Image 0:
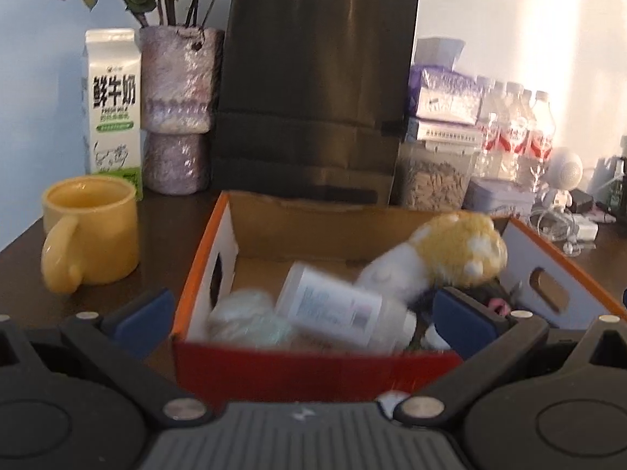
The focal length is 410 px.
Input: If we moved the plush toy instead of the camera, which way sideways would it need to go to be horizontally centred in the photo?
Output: left
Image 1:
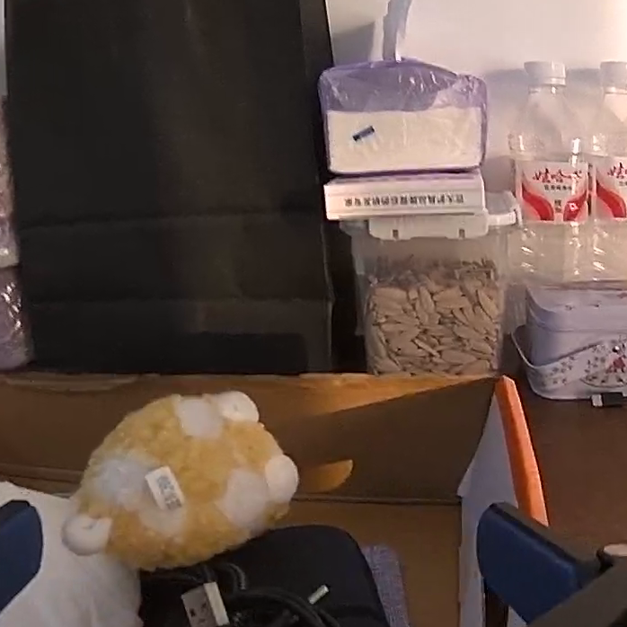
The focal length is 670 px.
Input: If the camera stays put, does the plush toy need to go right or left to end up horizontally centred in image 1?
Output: right
